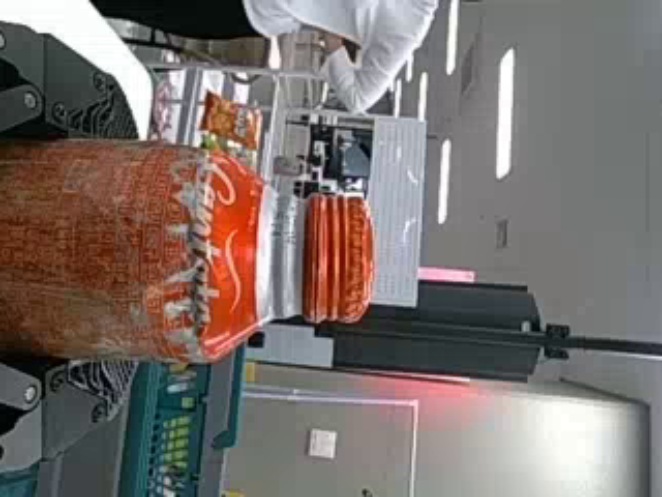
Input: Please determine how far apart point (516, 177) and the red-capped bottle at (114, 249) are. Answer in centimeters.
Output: 438.7
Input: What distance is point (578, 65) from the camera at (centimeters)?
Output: 325.9
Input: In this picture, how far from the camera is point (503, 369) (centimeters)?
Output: 161.3
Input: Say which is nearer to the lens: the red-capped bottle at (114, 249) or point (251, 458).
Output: red-capped bottle at (114, 249)
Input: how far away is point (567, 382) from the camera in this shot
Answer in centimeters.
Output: 280.4
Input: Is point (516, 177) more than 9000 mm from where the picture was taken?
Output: no
